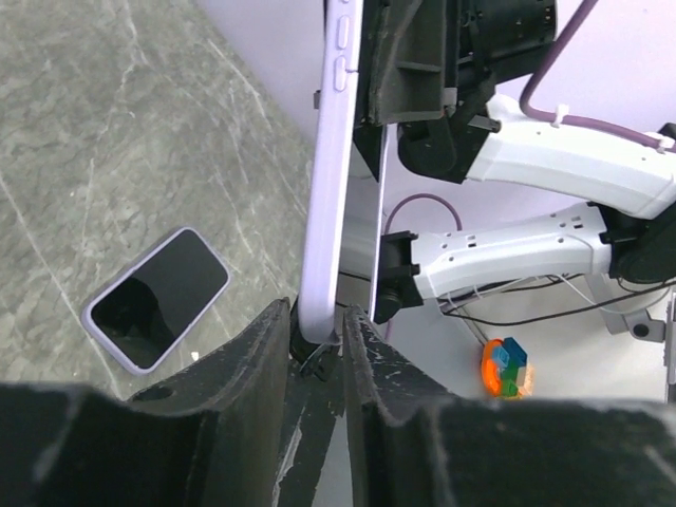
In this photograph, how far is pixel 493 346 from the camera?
948 millimetres

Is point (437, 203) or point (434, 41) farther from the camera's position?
point (437, 203)

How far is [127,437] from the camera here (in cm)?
3.8

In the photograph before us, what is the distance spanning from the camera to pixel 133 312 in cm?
38.9

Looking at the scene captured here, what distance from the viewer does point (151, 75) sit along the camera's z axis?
52.8cm

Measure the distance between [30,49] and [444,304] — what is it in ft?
2.424

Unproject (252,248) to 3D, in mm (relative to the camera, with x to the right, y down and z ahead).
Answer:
(-102, -6, 548)

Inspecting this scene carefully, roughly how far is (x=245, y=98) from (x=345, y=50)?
548 mm

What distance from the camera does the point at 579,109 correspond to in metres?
0.671

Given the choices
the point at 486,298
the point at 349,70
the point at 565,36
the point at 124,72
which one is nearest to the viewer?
the point at 349,70

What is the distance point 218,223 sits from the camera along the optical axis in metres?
0.521

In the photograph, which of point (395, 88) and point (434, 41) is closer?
point (395, 88)

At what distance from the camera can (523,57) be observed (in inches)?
12.10

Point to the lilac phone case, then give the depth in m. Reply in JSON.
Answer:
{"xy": [326, 158], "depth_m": 0.145}

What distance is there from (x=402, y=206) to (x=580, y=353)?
2.035 feet

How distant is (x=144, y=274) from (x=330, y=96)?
324 millimetres

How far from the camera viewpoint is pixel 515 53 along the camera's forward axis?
0.993ft

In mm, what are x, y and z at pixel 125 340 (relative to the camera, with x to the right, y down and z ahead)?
(-176, 72, 375)
